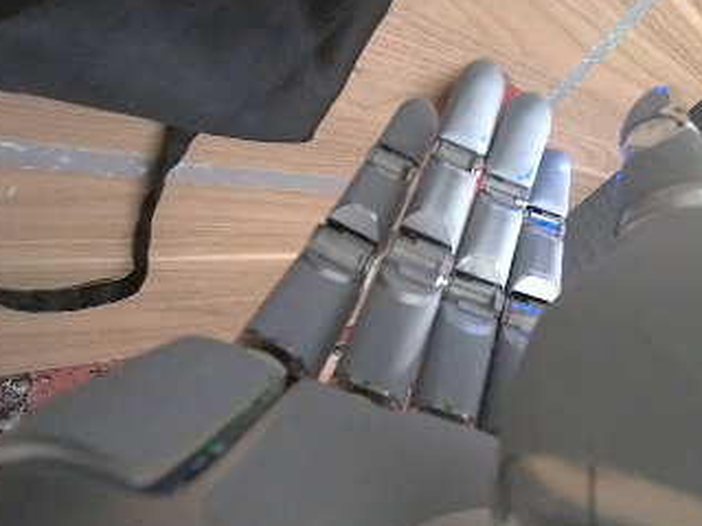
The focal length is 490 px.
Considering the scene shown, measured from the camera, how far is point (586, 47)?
1.168 ft

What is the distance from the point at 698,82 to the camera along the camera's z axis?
0.440m

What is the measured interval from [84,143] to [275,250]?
175 mm

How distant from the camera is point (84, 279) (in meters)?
0.416

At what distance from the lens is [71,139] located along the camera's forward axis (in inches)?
12.22

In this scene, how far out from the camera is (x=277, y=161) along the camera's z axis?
14.48 inches

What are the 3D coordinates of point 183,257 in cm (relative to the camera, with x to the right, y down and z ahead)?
(-12.3, -0.2, 43.1)

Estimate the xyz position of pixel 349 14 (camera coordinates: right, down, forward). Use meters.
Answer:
(0.003, -0.106, 0.243)

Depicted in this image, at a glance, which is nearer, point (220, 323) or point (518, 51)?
point (518, 51)

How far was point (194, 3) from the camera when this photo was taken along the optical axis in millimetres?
245

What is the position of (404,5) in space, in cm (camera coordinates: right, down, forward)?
(3.3, -13.5, 28.9)

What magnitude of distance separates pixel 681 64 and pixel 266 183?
38.2cm

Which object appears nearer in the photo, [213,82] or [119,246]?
[213,82]

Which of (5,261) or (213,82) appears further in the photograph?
(5,261)

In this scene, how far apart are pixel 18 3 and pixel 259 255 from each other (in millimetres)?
249

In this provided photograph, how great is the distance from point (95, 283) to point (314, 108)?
23.0 cm

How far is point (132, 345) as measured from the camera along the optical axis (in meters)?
0.524

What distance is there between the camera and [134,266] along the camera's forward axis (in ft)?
1.351

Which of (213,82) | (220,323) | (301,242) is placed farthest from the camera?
(220,323)

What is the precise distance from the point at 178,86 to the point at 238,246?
186 mm

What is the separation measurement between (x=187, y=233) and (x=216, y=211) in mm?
30

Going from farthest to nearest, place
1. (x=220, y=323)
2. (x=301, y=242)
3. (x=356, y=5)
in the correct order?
1. (x=220, y=323)
2. (x=301, y=242)
3. (x=356, y=5)

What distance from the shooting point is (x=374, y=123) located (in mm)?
363
